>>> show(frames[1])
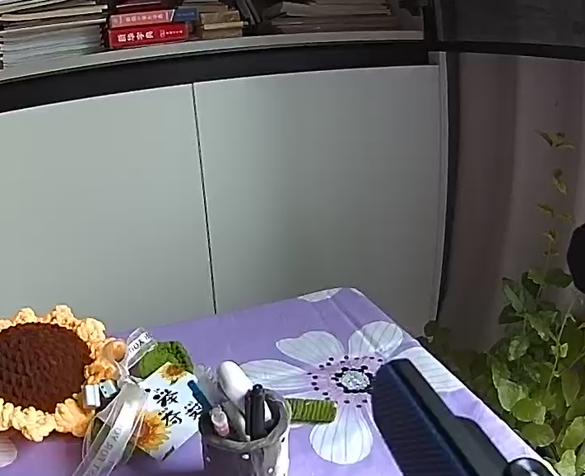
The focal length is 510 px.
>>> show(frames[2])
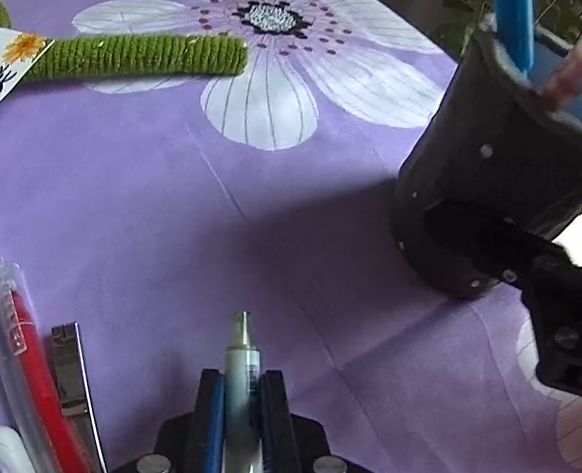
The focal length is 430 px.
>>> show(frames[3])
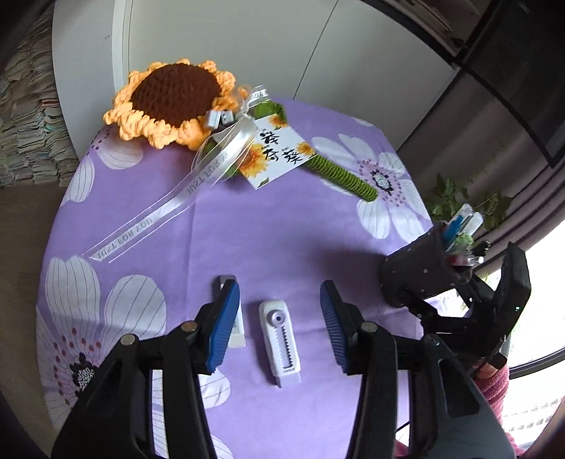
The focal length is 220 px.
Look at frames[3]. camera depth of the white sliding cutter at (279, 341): 16.3 centimeters
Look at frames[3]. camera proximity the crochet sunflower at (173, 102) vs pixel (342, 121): the crochet sunflower at (173, 102)
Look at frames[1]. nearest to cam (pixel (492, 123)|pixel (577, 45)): pixel (577, 45)
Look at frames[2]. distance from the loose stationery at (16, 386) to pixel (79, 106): 15.1 centimeters
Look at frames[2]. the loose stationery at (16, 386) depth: 11.8 centimeters
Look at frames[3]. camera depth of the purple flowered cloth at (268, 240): 22.3 centimeters
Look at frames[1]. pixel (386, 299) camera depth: 111.1 centimeters
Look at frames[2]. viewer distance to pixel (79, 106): 20.4 centimeters
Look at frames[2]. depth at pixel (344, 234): 18.5 centimeters
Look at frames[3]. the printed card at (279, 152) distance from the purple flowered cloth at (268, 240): 11.1 centimeters
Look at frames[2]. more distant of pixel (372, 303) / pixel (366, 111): pixel (366, 111)
